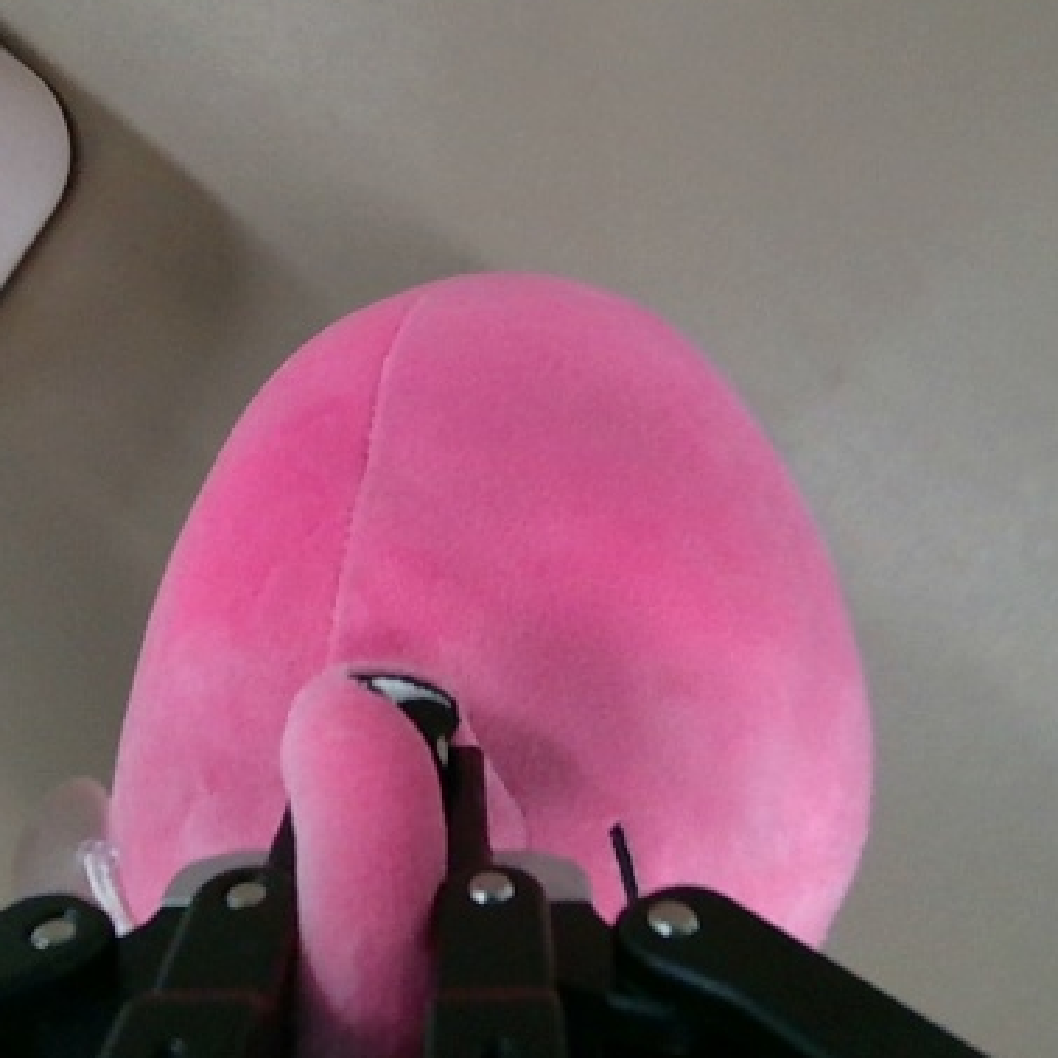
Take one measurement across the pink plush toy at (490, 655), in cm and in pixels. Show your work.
Physical size: about 13.1 cm
Edges: (115, 776), (821, 550)
Size in pixels = sqrt((821 - 115)^2 + (776 - 550)^2) = 741 px
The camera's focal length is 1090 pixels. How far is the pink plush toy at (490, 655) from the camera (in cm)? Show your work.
Depth = focal length * physical size / size in pixels = 1090 * 13.1 / 741 = 19.3 cm
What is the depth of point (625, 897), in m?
0.16
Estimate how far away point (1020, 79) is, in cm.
39.8
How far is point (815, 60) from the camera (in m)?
0.41
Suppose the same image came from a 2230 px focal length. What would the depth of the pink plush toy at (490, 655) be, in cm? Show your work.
Depth = focal length * physical size / size in pixels = 2230 * 13.1 / 741 = 39.4 cm
